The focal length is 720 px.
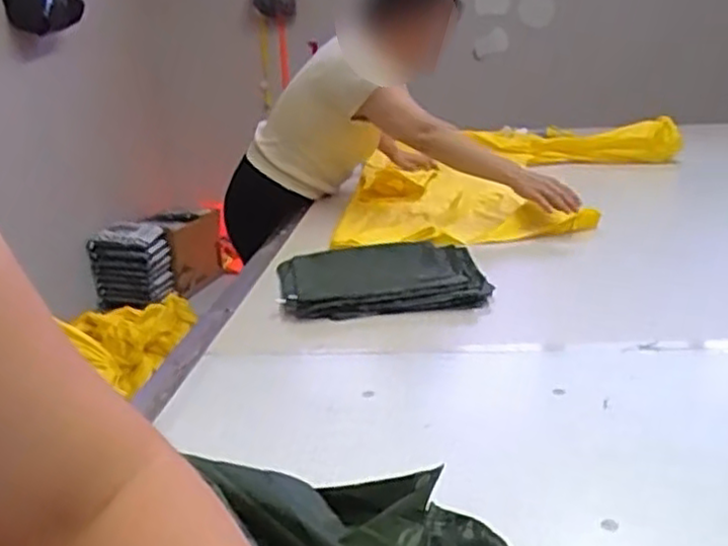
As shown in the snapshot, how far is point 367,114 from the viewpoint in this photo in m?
1.600

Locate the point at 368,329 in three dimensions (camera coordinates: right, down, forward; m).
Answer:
(0.006, 0.083, 1.065)

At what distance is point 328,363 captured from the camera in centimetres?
93.4

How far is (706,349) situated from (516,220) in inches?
24.51

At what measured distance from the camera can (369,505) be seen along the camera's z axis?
0.578 m

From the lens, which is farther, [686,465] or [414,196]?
[414,196]

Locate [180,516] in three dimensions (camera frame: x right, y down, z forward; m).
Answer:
(-0.072, 0.095, 0.285)

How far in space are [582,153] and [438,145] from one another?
0.747m

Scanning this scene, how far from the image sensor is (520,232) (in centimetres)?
149.5

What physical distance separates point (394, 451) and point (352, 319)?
1.117ft

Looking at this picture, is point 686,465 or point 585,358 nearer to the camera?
point 686,465

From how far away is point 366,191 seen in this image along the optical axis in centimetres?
180.6

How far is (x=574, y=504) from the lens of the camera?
622 millimetres

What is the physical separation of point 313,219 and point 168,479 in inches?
60.63

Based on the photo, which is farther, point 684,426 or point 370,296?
point 370,296

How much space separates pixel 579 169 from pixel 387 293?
1.124 meters

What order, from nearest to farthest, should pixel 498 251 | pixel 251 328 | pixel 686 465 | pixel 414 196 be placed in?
1. pixel 686 465
2. pixel 251 328
3. pixel 498 251
4. pixel 414 196

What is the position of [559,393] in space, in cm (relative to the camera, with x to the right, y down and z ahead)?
(22.2, 13.7, 81.7)

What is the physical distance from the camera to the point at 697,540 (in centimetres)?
57.2

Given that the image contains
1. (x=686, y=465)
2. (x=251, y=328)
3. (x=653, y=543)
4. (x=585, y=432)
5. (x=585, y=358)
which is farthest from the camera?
(x=251, y=328)

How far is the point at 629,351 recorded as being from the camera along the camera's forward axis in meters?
0.918

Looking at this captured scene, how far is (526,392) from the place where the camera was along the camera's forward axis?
0.821m

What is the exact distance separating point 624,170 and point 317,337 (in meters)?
1.249
